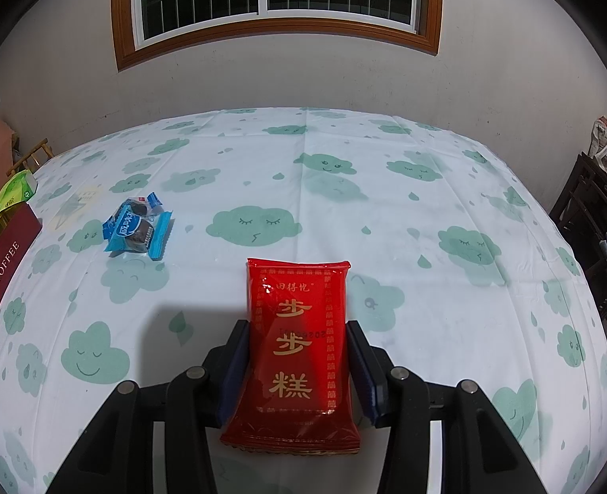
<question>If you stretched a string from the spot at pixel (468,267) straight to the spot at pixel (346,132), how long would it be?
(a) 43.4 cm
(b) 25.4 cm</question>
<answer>b</answer>
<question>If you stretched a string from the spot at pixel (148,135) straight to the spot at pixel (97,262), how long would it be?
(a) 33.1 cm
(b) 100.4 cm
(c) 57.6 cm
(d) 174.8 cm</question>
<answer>a</answer>
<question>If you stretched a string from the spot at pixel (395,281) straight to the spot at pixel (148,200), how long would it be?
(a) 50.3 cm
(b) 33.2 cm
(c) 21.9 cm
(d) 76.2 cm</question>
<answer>c</answer>
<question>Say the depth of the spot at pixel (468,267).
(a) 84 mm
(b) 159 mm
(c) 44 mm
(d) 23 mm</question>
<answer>b</answer>
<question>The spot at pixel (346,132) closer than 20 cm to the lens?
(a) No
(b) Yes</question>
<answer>a</answer>
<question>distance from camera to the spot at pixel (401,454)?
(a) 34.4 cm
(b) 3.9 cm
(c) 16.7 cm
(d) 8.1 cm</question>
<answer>b</answer>
